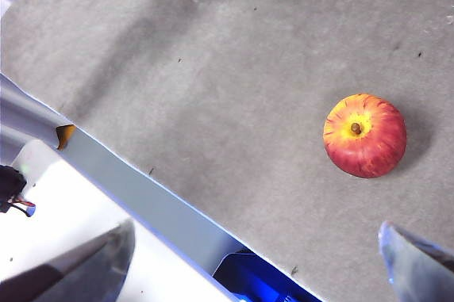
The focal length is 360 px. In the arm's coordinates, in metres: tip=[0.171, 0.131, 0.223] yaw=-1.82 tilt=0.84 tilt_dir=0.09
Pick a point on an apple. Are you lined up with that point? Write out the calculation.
Apple: at (365, 136)
Going straight down, the gripper lands at: (341, 283)
Gap right in the picture ≈ 0.037 m
Gap up in the picture ≈ 0.107 m
Picture right, in the arm's axes = (cos(yaw), sin(yaw)) = (cos(-1.82), sin(-1.82)) = (-0.247, -0.969)
Picture up, in the arm's axes = (-sin(yaw), cos(yaw)) = (0.969, -0.247)
Move = gap right × picture right + gap up × picture up = 0.037 × (-0.247, -0.969) + 0.107 × (0.969, -0.247) = (0.095, -0.062) m
Goal = tip + move = (0.171, 0.131) + (0.095, -0.062) = (0.266, 0.069) m
Length of the move = √(0.095² + (-0.062)²) = 0.113 m
Lined up (within 0.02 m)? 0.113 ≥ 0.02, so no
